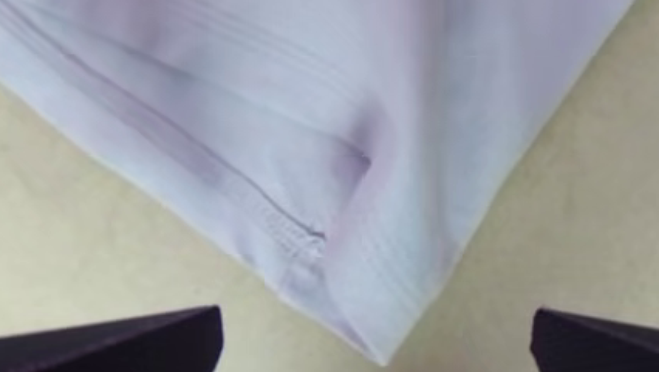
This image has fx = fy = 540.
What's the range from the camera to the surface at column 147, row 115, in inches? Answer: Approx. 5.3 inches
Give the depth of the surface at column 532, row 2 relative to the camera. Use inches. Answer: Approx. 5.3 inches
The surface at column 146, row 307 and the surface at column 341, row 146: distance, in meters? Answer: Approx. 0.074 meters
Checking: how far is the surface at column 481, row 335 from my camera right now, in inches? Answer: Approx. 6.4 inches
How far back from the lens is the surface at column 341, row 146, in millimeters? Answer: Approx. 142 millimeters
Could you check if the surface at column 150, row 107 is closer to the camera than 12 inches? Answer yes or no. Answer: Yes
